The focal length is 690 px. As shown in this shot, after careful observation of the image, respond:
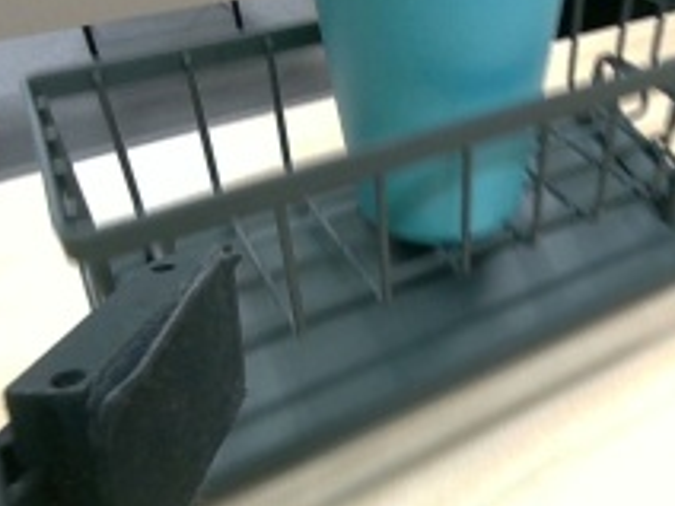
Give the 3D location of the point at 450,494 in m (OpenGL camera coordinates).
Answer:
(0.034, -0.072, -0.205)

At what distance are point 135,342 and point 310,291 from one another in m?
0.166

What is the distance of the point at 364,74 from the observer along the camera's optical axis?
196 millimetres

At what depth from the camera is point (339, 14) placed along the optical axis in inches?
7.46

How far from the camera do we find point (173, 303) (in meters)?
0.086

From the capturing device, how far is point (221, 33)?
2229 millimetres

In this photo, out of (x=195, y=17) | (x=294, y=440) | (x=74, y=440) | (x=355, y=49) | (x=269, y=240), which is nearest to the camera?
(x=74, y=440)

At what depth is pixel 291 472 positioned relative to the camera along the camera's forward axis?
21.9 cm

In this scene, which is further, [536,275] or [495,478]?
[536,275]

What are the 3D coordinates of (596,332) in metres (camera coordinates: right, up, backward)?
(0.097, -0.030, -0.249)

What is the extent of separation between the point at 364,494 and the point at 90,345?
15.0cm

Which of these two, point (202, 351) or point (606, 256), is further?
point (606, 256)

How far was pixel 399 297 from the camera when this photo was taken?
243mm

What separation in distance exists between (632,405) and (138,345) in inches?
7.51

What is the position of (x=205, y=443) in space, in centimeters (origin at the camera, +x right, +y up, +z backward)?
(-1.6, -2.4, -9.2)

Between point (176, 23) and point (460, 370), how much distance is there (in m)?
2.315

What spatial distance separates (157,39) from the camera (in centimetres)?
222.4

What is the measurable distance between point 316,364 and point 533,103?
0.351ft

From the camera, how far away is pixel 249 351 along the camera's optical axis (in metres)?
0.230

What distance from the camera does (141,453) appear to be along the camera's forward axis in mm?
77

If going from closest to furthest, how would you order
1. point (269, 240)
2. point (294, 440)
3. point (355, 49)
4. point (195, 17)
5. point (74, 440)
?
1. point (74, 440)
2. point (355, 49)
3. point (294, 440)
4. point (269, 240)
5. point (195, 17)

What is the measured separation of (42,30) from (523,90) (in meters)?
1.441

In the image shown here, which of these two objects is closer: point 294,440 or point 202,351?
point 202,351
